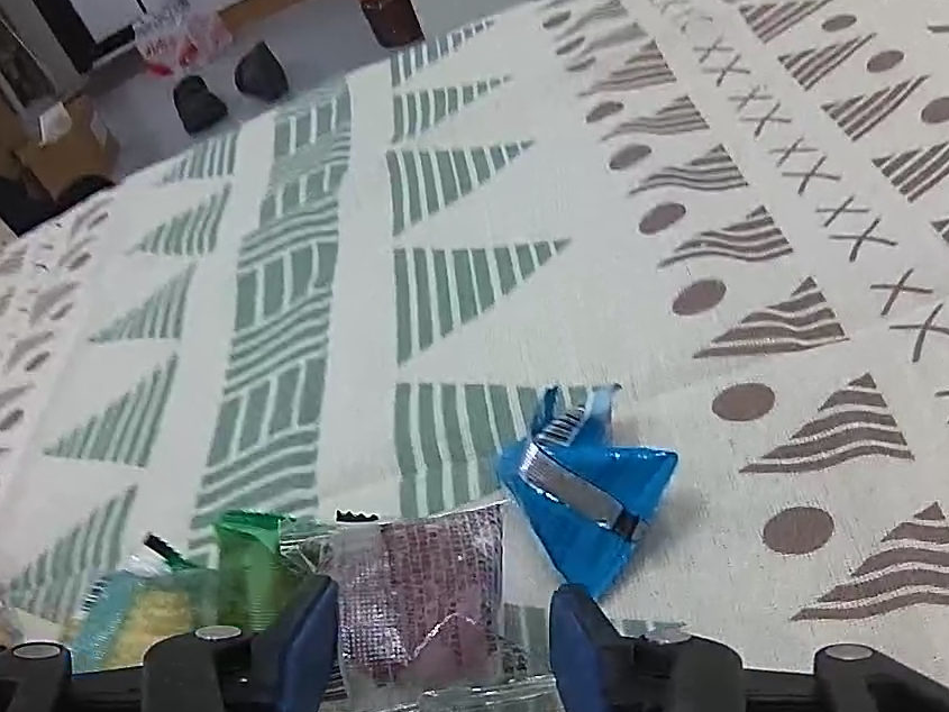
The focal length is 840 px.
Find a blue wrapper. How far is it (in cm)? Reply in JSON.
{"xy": [587, 494], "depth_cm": 19.5}
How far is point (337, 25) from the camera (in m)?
2.00
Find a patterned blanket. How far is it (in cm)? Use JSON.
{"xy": [924, 220], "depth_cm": 23.0}
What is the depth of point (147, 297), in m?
0.42
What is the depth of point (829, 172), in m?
0.27
